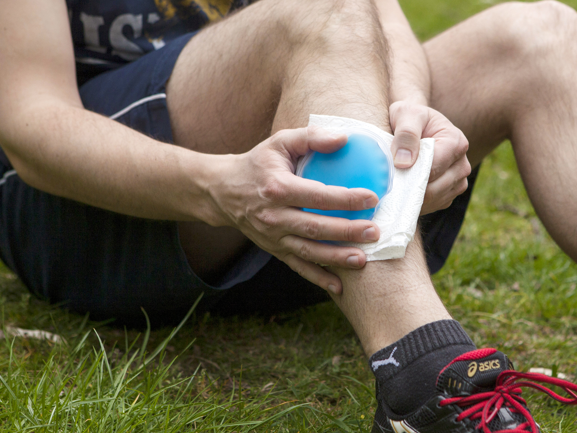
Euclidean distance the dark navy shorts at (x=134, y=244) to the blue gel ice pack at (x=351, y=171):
31.0 cm
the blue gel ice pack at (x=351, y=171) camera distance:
90.9 cm
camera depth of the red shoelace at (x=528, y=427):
91.2 cm
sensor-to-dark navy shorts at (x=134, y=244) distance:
108.8 cm
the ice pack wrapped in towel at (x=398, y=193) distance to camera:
92.6 cm
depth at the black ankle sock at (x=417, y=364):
90.3 cm
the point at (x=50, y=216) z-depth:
111.3 cm
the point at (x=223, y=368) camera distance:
118.1 cm
